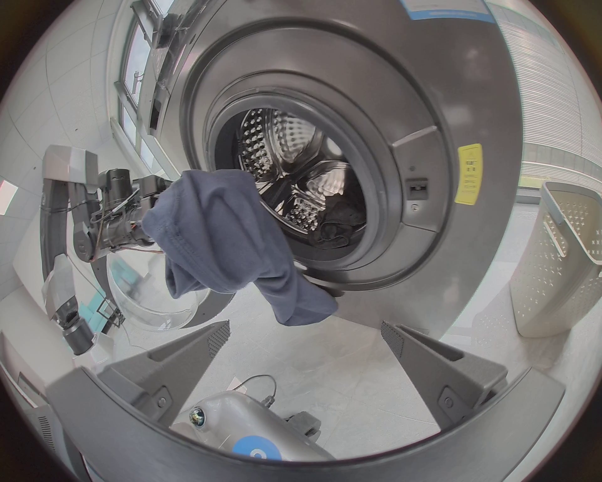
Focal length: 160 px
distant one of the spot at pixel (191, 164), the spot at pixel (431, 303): spot at pixel (191, 164)
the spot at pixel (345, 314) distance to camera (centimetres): 48
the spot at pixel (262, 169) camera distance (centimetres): 54
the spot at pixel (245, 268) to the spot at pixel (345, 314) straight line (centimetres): 43
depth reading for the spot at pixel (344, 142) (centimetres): 13
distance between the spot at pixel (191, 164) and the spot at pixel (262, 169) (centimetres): 28
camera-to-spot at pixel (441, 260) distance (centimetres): 16
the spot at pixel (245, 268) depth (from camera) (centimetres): 15
